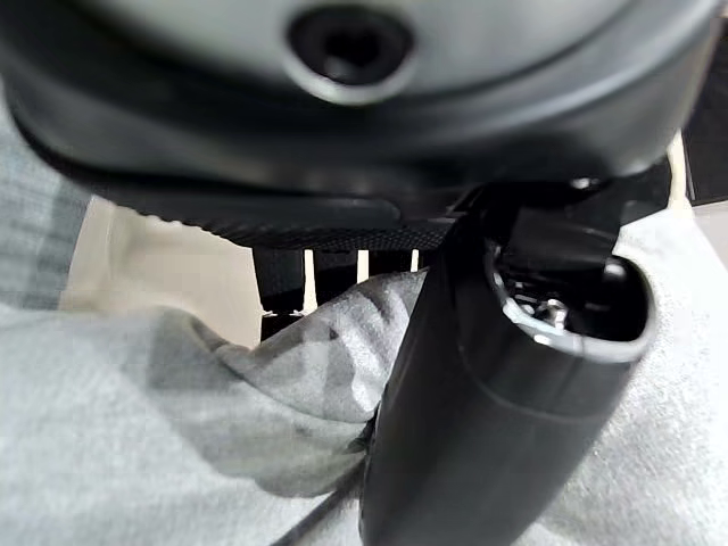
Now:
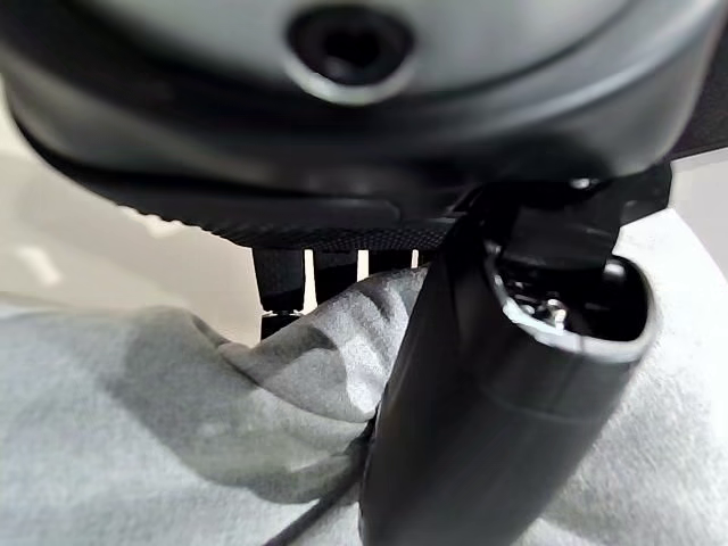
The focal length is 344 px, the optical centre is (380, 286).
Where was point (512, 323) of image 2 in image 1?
on the gripper
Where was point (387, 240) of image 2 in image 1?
on the gripper
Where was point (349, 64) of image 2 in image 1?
on the gripper
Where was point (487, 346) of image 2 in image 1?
on the gripper
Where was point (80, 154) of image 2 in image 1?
on the gripper
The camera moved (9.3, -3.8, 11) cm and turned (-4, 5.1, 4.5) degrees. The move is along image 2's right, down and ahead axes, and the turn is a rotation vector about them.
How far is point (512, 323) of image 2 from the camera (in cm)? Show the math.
Same point in image 1: it moves with the camera, so can't triangulate
Depth ≈ 7.0 cm
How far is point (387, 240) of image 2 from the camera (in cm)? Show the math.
Same point in image 1: it moves with the camera, so can't triangulate
Depth ≈ 9.2 cm
